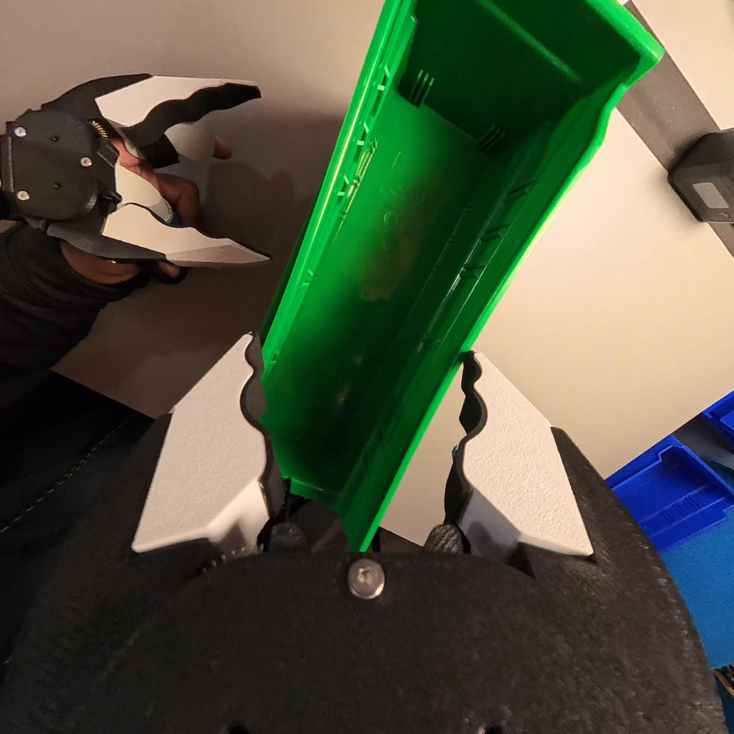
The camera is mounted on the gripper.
From the viewpoint of this photo, pixel (x=605, y=278) is 34.2 centimetres away.
The z-distance from the camera to pixel (x=61, y=307) is 28.3 centimetres.
Pixel (x=171, y=155) and pixel (x=711, y=225) differ in depth, and the closer of them is pixel (x=171, y=155).
Between pixel (x=57, y=387) and pixel (x=611, y=46), the one that lies farther from the camera is pixel (x=57, y=387).
The distance between the lens and pixel (x=470, y=13) is 13.3 centimetres.
